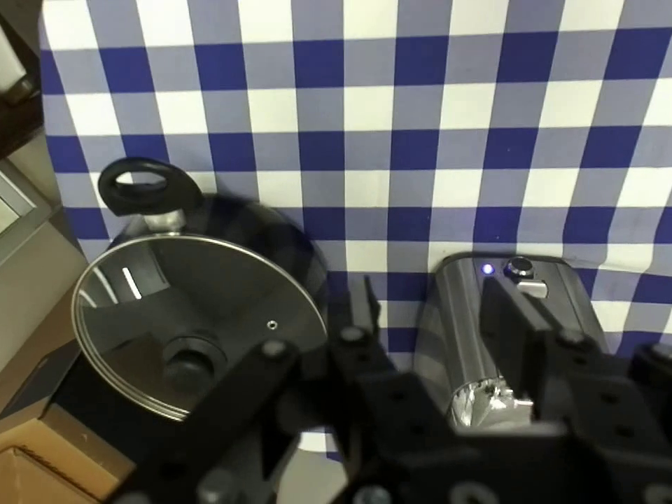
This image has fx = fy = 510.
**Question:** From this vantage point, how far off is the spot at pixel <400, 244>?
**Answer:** Looks like 21.6 inches.

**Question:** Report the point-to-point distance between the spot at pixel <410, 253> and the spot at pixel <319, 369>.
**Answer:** They're about 17.4 inches apart.

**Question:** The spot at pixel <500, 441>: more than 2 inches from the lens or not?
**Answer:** Yep.

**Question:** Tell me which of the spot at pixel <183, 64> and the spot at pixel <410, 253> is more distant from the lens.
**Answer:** The spot at pixel <410, 253> is deeper.

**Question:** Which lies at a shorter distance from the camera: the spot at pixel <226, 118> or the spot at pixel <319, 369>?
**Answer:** The nearer one is the spot at pixel <319, 369>.

